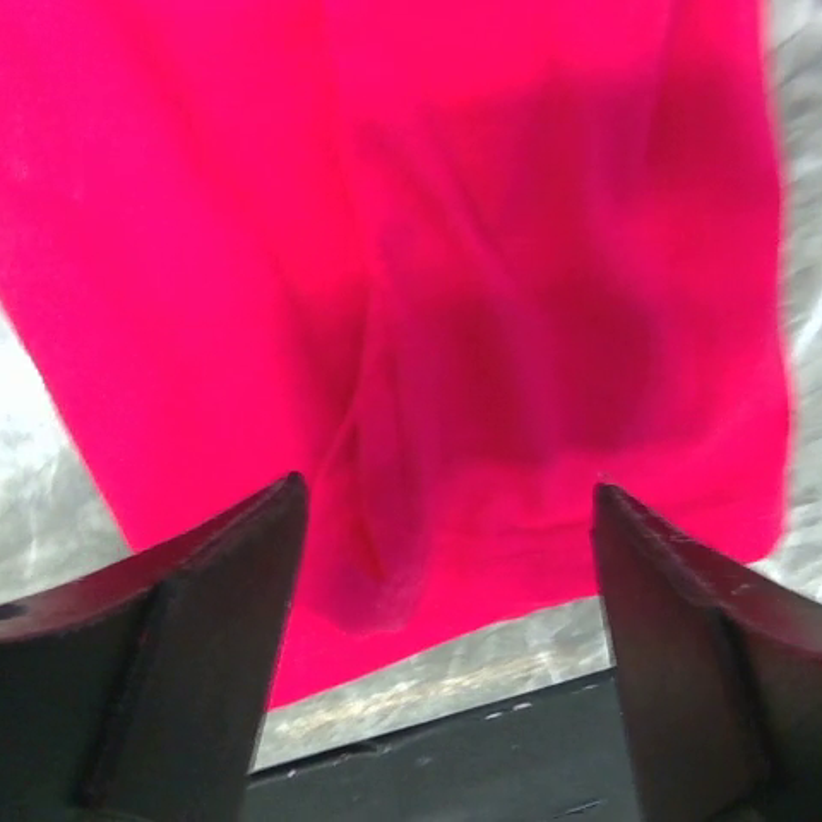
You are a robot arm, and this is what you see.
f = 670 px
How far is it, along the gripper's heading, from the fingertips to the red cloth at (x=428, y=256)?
56 millimeters
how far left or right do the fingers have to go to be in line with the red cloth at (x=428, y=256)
Left 6 millimeters
